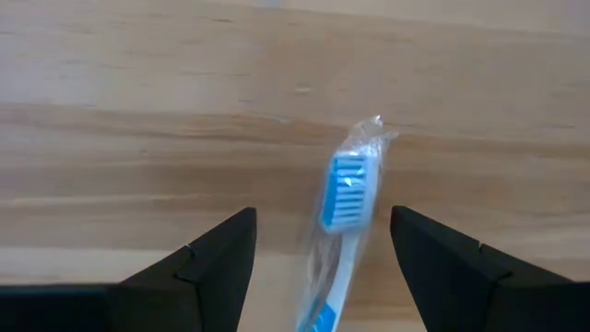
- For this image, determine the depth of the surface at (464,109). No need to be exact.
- It's about 109 mm away.
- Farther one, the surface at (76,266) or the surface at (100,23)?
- the surface at (76,266)
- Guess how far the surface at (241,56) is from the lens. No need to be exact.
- 100 mm from the camera.
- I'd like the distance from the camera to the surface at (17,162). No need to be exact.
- Roughly 105 mm from the viewpoint.
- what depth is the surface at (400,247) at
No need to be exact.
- 97 mm, roughly.
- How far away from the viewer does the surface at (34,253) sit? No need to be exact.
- The surface at (34,253) sits about 115 mm away.
